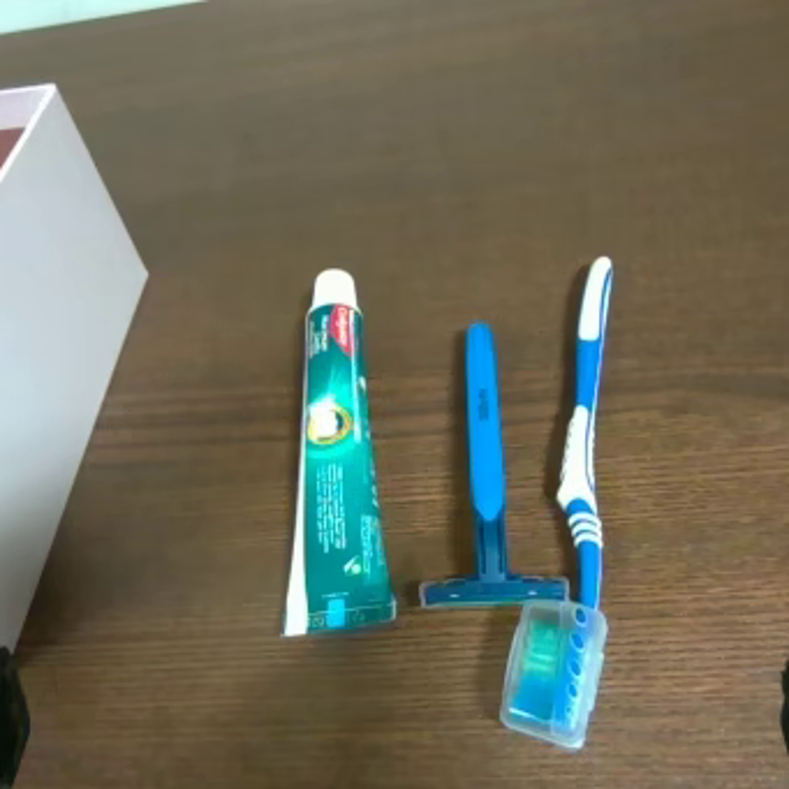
In the gripper's forward direction, the gap from the tips to the teal Colgate toothpaste tube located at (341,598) measures eleven centimetres.
The side of the gripper that the teal Colgate toothpaste tube is on is the left.
The toothbrush located at (579,477) is at a depth of twenty-four centimetres.
In the left-right direction, the blue razor located at (491,588) is displaced from the claw by three centimetres right.
Centering the tool tip on the toothbrush located at (579,477) calls for a sideways translation of six centimetres right.
Along where the gripper points, the separation between its tips and the blue razor located at (491,588) is eleven centimetres.
